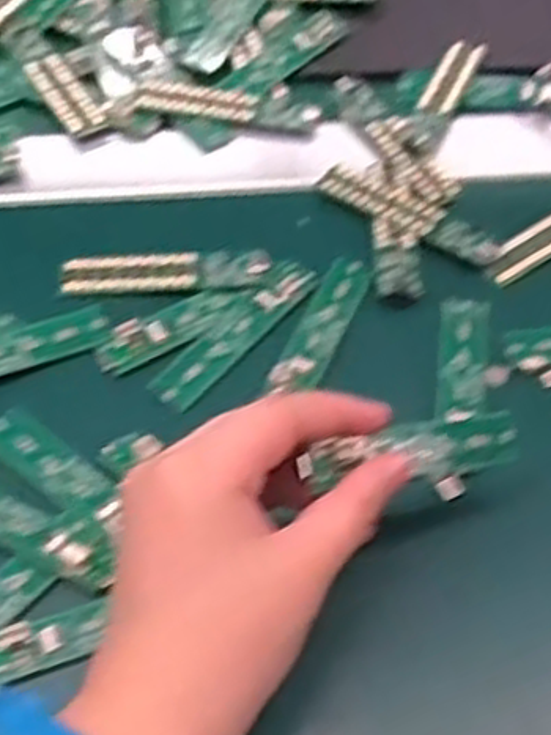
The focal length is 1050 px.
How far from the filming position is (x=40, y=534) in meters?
0.368

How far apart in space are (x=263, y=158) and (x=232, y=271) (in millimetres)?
75

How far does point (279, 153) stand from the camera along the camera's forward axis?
488mm

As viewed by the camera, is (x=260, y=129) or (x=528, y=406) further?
(x=260, y=129)

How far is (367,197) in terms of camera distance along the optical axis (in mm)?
464

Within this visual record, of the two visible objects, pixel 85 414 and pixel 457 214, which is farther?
pixel 457 214

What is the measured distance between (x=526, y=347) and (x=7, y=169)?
235mm

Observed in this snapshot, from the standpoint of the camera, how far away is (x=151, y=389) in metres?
0.408

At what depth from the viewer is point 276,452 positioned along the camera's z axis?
0.304m

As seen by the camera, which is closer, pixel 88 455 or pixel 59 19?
pixel 88 455

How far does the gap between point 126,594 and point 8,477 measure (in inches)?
4.14

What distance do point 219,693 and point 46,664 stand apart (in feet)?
0.267

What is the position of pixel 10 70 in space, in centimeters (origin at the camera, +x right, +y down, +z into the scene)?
(-12.2, -13.6, 51.6)

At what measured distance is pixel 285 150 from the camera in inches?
19.28

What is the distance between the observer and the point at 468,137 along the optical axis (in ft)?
1.676

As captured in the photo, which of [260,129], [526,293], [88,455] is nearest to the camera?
[88,455]

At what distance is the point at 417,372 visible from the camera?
0.414 m

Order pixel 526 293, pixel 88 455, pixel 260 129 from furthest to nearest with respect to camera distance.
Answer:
1. pixel 260 129
2. pixel 526 293
3. pixel 88 455

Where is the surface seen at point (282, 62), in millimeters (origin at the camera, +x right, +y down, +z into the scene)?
(4, -142, 517)

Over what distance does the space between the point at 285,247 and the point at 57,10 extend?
0.180m

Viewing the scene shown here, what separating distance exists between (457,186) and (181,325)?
141 millimetres

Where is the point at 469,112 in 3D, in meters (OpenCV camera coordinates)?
(0.092, -0.119, 0.508)

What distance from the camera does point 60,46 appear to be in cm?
52.5
